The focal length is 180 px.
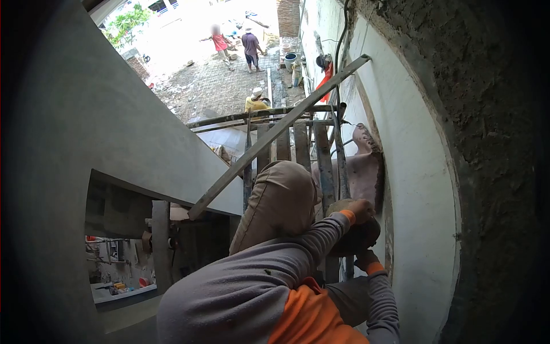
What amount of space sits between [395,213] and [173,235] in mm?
1872

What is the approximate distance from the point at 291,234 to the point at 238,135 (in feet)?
5.911

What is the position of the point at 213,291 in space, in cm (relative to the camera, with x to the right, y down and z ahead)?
(-5.8, 10.5, 12.7)

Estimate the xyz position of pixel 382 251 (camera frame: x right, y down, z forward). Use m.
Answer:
(0.675, 0.480, 0.908)

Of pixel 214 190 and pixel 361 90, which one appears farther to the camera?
pixel 361 90

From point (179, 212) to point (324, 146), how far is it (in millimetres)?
1908

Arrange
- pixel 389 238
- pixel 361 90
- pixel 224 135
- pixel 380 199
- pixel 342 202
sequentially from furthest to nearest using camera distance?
pixel 224 135 > pixel 361 90 > pixel 380 199 > pixel 389 238 > pixel 342 202

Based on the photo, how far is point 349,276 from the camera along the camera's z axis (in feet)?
2.296

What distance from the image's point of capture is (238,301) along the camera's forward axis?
4.93 inches

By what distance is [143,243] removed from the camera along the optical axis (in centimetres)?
135.7

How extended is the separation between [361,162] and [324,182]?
41.7 cm

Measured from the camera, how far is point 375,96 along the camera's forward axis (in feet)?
2.982

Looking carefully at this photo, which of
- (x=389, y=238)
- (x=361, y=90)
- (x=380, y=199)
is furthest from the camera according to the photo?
(x=361, y=90)

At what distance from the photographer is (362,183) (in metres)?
1.133

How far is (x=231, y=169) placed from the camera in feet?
2.801

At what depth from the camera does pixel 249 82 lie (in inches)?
161.91

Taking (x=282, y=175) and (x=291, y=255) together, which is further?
(x=282, y=175)

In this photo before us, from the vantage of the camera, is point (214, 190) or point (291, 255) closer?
point (291, 255)

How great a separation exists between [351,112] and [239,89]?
346.0cm

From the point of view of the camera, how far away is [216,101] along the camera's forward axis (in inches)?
156.57

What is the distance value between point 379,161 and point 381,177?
102 millimetres

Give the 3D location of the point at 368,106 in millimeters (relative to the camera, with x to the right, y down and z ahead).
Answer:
(648, -495, 1060)

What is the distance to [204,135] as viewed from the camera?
1888mm
